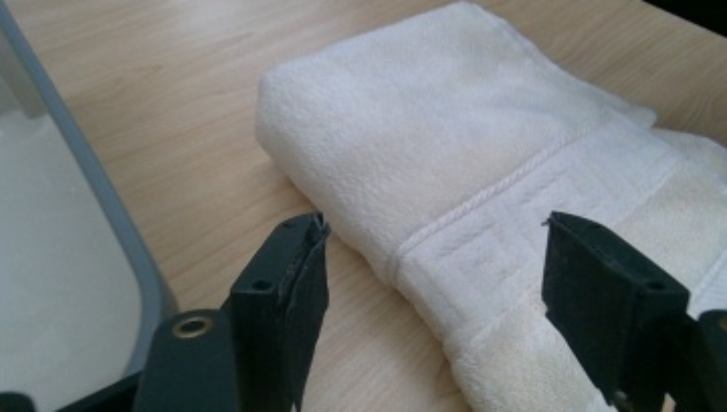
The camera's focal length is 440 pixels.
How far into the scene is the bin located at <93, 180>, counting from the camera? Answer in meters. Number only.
0.125

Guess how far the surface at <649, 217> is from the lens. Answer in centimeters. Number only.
18.5

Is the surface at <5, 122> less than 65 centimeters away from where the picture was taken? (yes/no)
Yes.

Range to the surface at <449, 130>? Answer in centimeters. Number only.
19.8

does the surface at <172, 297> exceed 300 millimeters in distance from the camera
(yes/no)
No.

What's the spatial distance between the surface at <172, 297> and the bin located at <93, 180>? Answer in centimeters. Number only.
4.2

